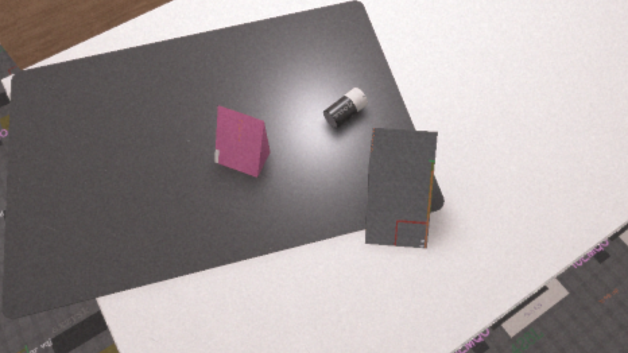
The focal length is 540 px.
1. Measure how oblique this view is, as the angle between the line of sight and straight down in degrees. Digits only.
27
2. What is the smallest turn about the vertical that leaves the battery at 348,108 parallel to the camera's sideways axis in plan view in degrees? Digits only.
41
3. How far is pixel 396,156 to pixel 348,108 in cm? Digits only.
11
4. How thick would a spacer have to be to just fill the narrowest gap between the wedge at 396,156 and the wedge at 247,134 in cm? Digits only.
12
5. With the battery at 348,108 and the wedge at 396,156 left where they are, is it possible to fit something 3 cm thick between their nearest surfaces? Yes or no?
yes
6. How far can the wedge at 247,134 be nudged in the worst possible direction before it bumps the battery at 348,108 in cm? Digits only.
8
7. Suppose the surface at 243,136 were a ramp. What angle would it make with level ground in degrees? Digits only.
62
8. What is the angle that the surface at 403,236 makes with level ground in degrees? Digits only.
42
